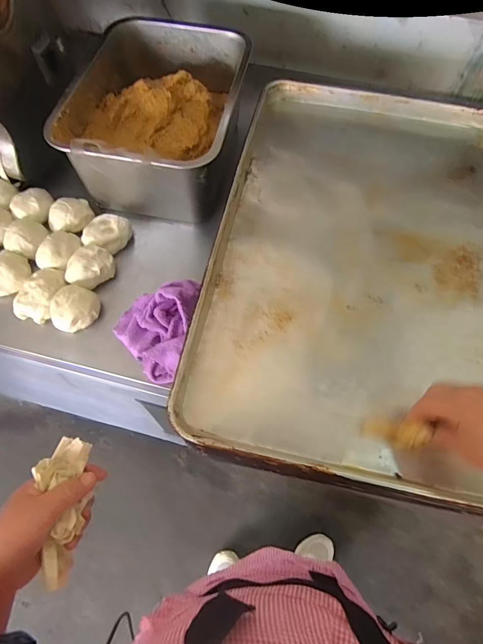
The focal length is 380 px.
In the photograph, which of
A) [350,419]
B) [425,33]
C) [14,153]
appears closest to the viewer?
[350,419]

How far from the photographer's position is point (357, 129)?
0.628 metres

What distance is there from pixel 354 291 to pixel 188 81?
48.2 cm

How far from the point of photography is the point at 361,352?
0.461 m

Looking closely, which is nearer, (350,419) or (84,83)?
(350,419)

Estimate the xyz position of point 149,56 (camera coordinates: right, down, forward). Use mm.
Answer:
(-175, -503, 723)

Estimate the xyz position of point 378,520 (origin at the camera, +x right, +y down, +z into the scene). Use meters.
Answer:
(0.426, 0.618, 1.186)

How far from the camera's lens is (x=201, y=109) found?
0.667 metres

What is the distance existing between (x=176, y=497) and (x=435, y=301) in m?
1.049

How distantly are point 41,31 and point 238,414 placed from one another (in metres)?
0.719

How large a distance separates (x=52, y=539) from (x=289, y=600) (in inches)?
8.73

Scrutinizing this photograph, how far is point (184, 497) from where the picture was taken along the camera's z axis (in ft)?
4.006

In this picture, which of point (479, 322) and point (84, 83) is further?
point (84, 83)

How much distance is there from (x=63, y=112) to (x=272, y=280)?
1.385 feet

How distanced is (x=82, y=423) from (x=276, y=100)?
3.716ft

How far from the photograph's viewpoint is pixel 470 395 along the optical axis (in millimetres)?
343

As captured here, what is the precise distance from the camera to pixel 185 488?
4.020ft

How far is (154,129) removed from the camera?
65.9 cm

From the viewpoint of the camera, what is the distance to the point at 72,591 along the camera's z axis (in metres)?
1.206

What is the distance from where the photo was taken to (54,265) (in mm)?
619

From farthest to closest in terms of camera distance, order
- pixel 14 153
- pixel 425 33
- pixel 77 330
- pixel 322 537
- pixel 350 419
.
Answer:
1. pixel 322 537
2. pixel 425 33
3. pixel 14 153
4. pixel 77 330
5. pixel 350 419

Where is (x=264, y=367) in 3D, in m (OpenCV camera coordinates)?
(0.028, 0.054, 0.455)

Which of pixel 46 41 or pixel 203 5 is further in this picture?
pixel 203 5
